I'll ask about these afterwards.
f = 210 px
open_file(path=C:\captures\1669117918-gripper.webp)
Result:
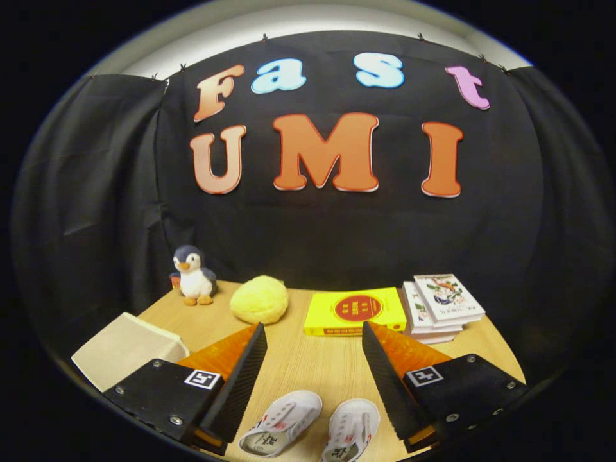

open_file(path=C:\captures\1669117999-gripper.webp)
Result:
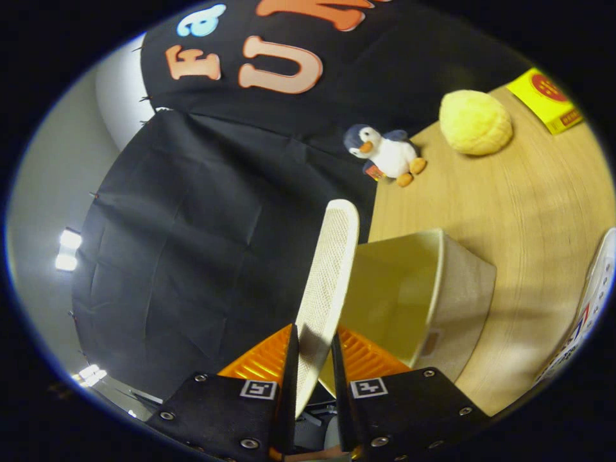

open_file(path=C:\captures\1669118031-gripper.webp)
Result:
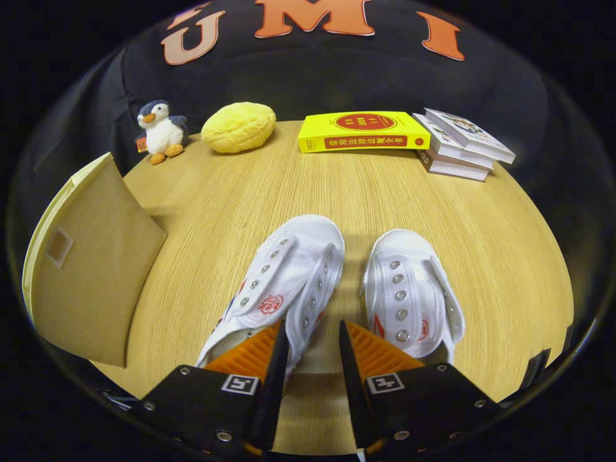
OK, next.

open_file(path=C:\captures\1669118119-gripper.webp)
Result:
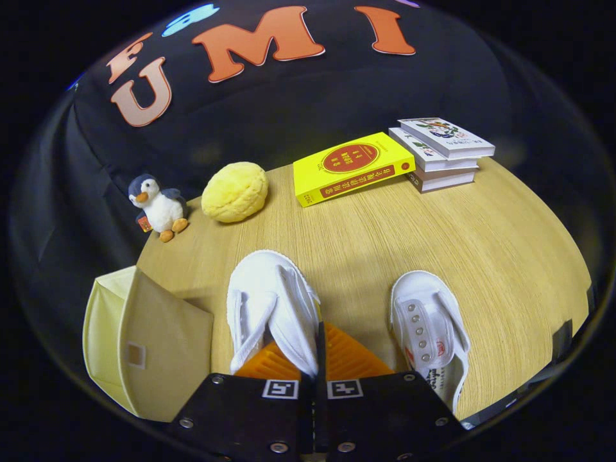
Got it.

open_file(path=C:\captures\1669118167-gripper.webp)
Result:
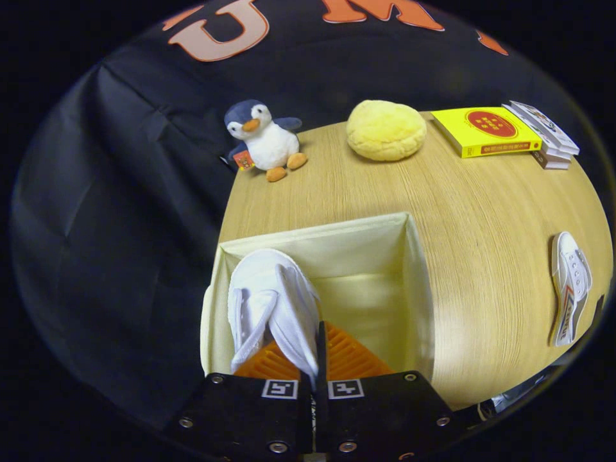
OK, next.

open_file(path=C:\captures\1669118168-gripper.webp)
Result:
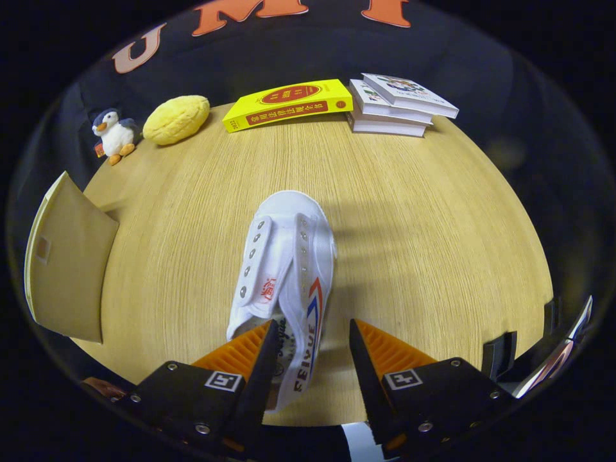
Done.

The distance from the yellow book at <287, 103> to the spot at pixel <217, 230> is 0.282 metres.
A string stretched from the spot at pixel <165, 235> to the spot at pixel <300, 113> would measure 0.327 metres.
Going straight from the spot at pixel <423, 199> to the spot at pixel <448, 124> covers 0.332 metres.
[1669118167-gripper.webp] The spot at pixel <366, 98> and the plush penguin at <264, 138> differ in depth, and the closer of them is the plush penguin at <264, 138>.
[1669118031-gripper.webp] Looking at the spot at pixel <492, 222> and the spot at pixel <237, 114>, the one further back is the spot at pixel <237, 114>.
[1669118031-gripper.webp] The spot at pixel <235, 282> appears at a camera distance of 0.231 metres.
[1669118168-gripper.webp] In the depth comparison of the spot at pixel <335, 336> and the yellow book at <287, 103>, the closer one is the spot at pixel <335, 336>.
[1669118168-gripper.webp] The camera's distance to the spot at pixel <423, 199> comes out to 0.261 metres.
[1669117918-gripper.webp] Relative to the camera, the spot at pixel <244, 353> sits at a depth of 0.094 metres.
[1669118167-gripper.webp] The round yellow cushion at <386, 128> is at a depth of 0.307 metres.
